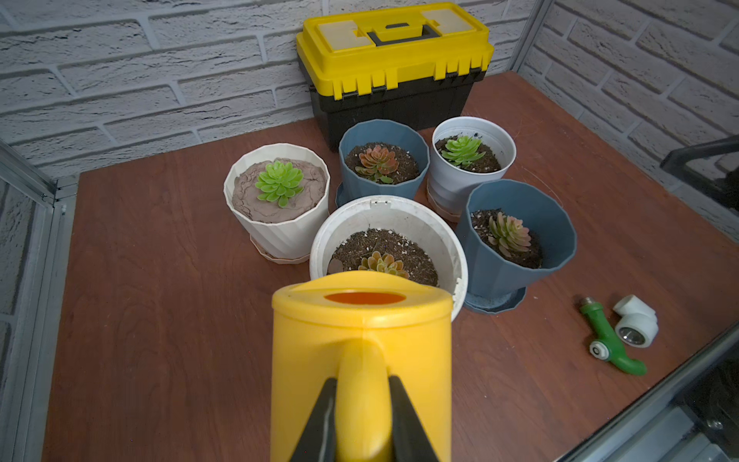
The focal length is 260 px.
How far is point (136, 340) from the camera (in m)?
0.357
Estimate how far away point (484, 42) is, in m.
0.474
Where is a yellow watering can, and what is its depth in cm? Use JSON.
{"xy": [363, 335], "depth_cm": 8.2}
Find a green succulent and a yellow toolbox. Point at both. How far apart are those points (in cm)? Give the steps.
Green succulent: at (281, 177), depth ≈ 34.5 cm
Yellow toolbox: at (396, 64), depth ≈ 45.7 cm
Gap in the image plane ≈ 26.9 cm
Depth gap = 45.7 − 34.5 = 11.2 cm
Distance = √(gap in the image plane² + depth gap²) = √(26.9² + 11.2²) = 29.1 cm
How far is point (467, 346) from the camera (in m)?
0.376
